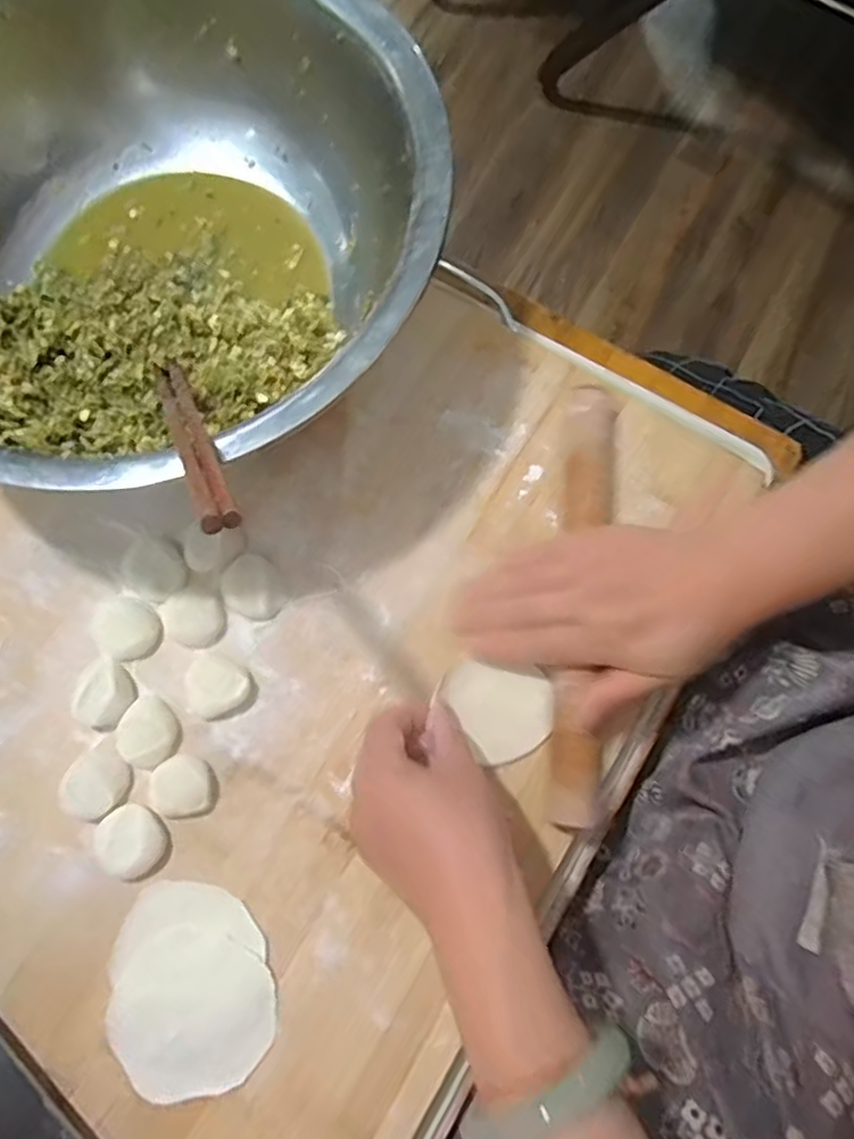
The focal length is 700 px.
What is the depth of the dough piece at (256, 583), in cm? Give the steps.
Edges: (252, 552), (252, 621)
Actual span ≈ 4.2 cm
Span in the image = 621 - 552 = 69 px
Depth = focal length × actual span / span in the image = 700 × 4.2 / 69 = 42.6 cm
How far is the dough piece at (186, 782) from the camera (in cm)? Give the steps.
Edges: (147, 786), (217, 786)
Actual span ≈ 4.0 cm
Span in the image = 217 - 147 = 70 px
Depth = focal length × actual span / span in the image = 700 × 4.0 / 70 = 40.0 cm
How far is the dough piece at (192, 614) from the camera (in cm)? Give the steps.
Edges: (158, 612), (226, 612)
Actual span ≈ 4.1 cm
Span in the image = 226 - 158 = 68 px
Depth = focal length × actual span / span in the image = 700 × 4.1 / 68 = 42.2 cm
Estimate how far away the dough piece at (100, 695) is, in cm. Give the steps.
Edges: (123, 665), (80, 725)
Actual span ≈ 4.3 cm
Span in the image = √((123 - 80)² + (725 - 665)²) = 74 px
Depth = focal length × actual span / span in the image = 700 × 4.3 / 74 = 40.7 cm
